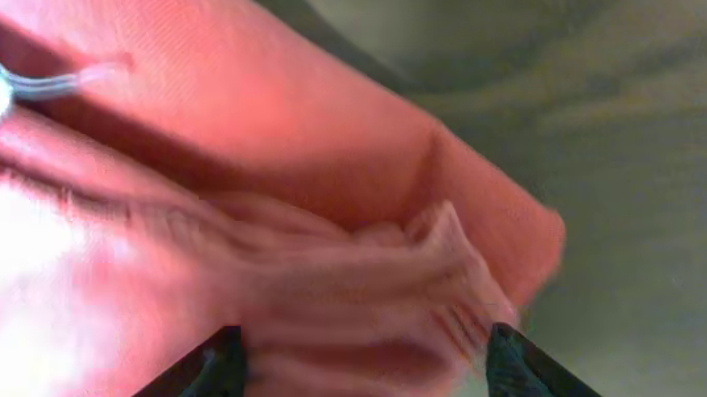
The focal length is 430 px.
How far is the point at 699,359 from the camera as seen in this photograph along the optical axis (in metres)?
0.124

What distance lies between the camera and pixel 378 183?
0.121 metres

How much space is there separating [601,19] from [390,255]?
0.310 feet

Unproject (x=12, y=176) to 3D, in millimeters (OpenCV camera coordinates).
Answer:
(-92, -6, 116)

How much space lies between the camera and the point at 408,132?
119 millimetres

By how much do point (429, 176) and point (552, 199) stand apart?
0.038 meters

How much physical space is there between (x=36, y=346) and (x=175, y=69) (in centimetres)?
8.5

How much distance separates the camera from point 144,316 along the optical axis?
115 millimetres

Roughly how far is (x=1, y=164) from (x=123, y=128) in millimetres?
33

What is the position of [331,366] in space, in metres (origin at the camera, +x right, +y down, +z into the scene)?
(-0.006, 0.044, 0.112)

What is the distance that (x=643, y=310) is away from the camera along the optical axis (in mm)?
124

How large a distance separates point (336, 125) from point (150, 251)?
0.196 feet

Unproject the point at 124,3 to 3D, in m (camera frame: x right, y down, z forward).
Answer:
(-0.063, -0.054, 0.119)

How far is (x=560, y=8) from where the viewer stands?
12.5 centimetres

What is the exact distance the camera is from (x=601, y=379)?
12.3 cm

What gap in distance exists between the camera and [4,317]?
0.117m

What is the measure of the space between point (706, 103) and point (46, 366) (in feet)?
0.668

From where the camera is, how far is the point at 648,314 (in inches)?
4.87
